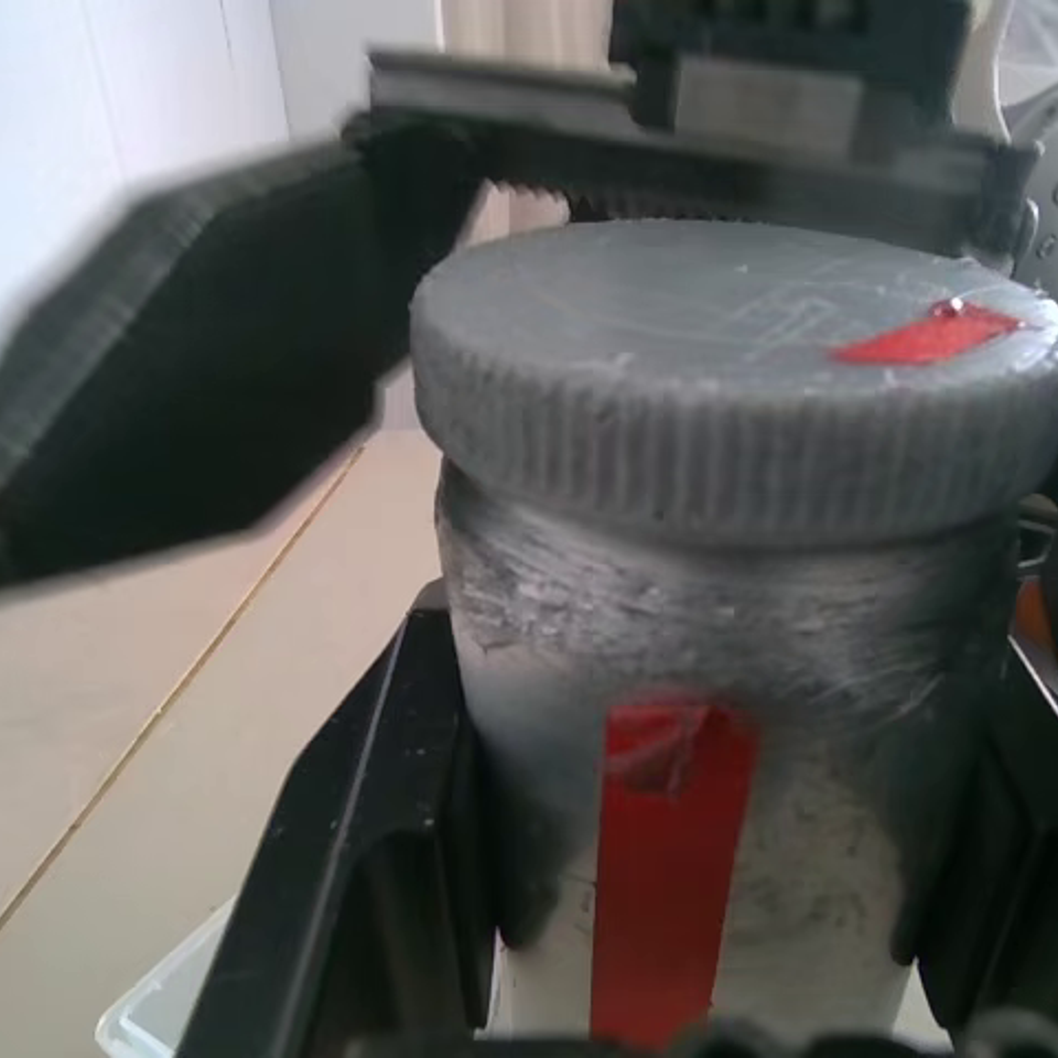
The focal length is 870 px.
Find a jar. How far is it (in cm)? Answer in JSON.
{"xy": [735, 730], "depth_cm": 5.6}
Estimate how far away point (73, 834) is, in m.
0.343
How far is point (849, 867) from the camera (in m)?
0.063
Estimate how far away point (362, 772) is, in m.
0.062
